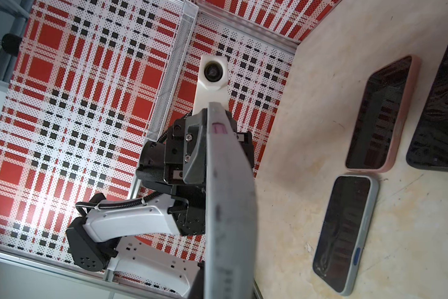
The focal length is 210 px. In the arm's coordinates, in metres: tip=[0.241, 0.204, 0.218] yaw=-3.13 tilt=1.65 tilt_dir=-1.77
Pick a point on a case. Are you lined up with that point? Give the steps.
Case: at (228, 225)
Where the gripper would land if lowered vertically: right of the image
Gap right in the image: about 0.044 m, ignoring height (the point only appears left of the landing spot because of the viewpoint)
Gap up in the image: about -0.032 m
Image right, in the arm's axes = (cos(yaw), sin(yaw)) = (cos(-3.13), sin(-3.13)) = (-1.000, -0.012)
Image up, in the arm's axes = (-sin(yaw), cos(yaw)) = (0.012, -1.000)
Move = gap right * image right + gap up * image up = 0.044 * (-1.000, -0.012) + (-0.032) * (0.012, -1.000) = (-0.044, 0.031) m
New position = tip + move = (0.241, 0.204) + (-0.044, 0.031) = (0.197, 0.235) m
Distance to move = sqrt((-0.044)^2 + 0.031^2) = 0.054 m
Lined up (within 0.02 m)? 0.054 >= 0.02, so no
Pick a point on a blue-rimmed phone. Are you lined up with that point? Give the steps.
Blue-rimmed phone: at (343, 234)
Where the gripper would land if lowered vertically: right of the image
Gap right in the image: about -0.011 m
Gap up in the image: about 0.174 m
Image right, in the arm's axes = (cos(yaw), sin(yaw)) = (cos(-3.13), sin(-3.13)) = (-1.000, -0.012)
Image up, in the arm's axes = (-sin(yaw), cos(yaw)) = (0.012, -1.000)
Move = gap right * image right + gap up * image up = -0.011 * (-1.000, -0.012) + 0.174 * (0.012, -1.000) = (0.013, -0.174) m
New position = tip + move = (0.241, 0.204) + (0.013, -0.174) = (0.254, 0.030) m
Distance to move = sqrt(0.013^2 + (-0.174)^2) = 0.174 m
Lined up (within 0.02 m)? 0.174 >= 0.02, so no
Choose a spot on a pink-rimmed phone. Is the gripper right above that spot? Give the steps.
Pink-rimmed phone: at (381, 113)
Where the gripper would land if lowered vertically: right of the image
Gap right in the image: about 0.149 m, ignoring height (the point only appears left of the landing spot because of the viewpoint)
Gap up in the image: about 0.211 m
Image right, in the arm's axes = (cos(yaw), sin(yaw)) = (cos(-3.13), sin(-3.13)) = (-1.000, -0.012)
Image up, in the arm's axes = (-sin(yaw), cos(yaw)) = (0.012, -1.000)
Move = gap right * image right + gap up * image up = 0.149 * (-1.000, -0.012) + 0.211 * (0.012, -1.000) = (-0.146, -0.213) m
New position = tip + move = (0.241, 0.204) + (-0.146, -0.213) = (0.095, -0.009) m
Distance to move = sqrt((-0.146)^2 + (-0.213)^2) = 0.258 m
Lined up (within 0.02 m)? 0.258 >= 0.02, so no
